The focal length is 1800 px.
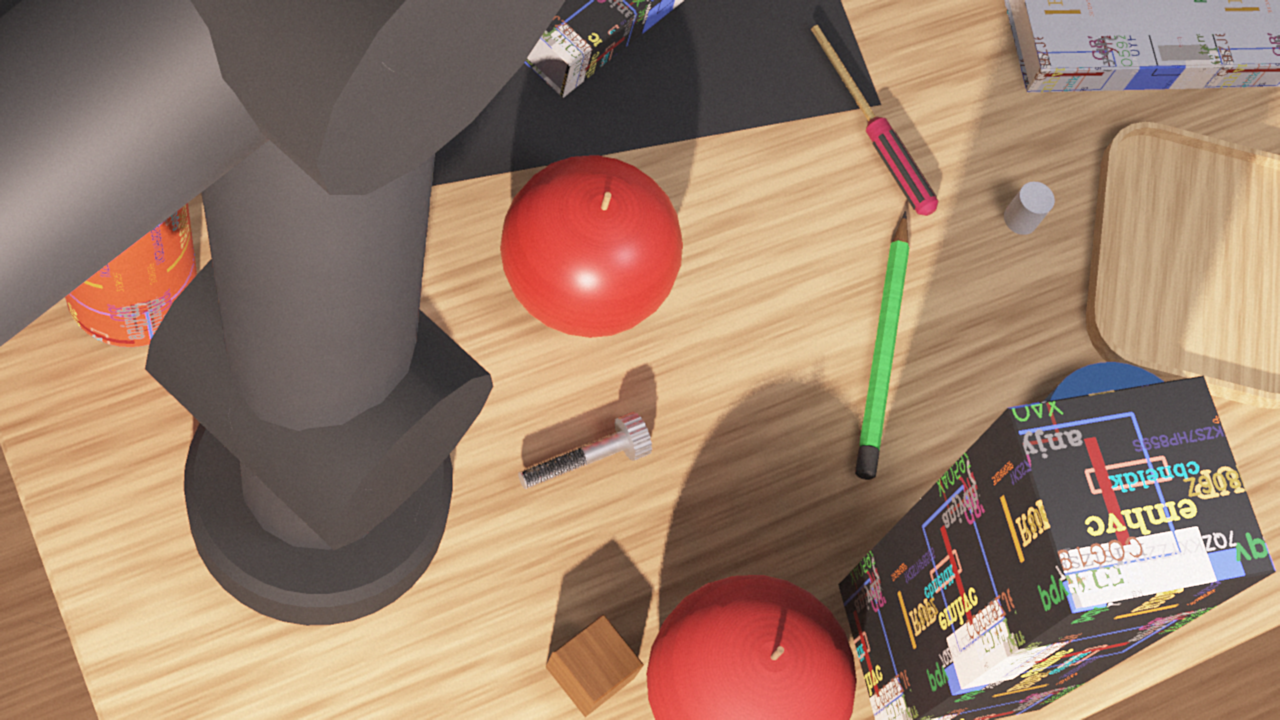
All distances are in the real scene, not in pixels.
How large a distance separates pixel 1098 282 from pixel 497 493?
291mm

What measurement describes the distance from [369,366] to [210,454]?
183 millimetres

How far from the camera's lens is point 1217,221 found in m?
0.846

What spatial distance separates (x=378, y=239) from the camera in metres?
0.451

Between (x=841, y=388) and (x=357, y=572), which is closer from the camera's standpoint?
(x=357, y=572)

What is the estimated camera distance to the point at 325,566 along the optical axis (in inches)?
26.65

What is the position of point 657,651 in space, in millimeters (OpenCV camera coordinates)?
(7, 109, 674)

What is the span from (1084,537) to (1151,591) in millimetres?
26

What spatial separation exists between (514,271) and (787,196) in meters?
0.150

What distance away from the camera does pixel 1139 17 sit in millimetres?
864

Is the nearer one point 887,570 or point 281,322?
point 281,322

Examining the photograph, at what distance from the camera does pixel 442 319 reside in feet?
2.503

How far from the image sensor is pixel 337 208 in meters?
0.425

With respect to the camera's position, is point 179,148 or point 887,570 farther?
point 887,570

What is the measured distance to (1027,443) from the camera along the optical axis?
56.0 cm

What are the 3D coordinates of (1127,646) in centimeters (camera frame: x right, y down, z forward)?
(17.1, 10.1, 63.0)

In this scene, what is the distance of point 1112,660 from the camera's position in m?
0.654
